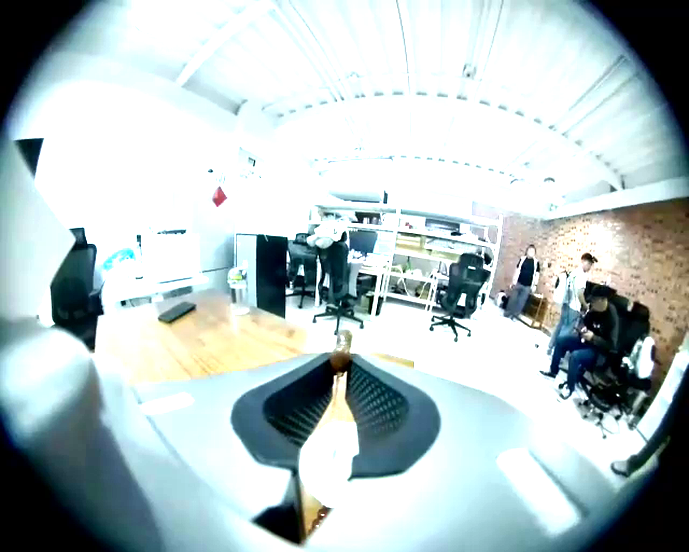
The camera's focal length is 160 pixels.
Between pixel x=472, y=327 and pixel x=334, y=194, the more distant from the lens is pixel x=334, y=194.
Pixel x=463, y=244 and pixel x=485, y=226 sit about 70 cm from each other.
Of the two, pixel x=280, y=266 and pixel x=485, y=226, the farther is pixel x=485, y=226.
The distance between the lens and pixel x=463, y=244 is 300 cm.
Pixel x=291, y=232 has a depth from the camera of 339 cm.
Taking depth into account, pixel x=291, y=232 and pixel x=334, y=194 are 202 cm apart.
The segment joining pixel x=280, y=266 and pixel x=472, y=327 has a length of 319 cm.
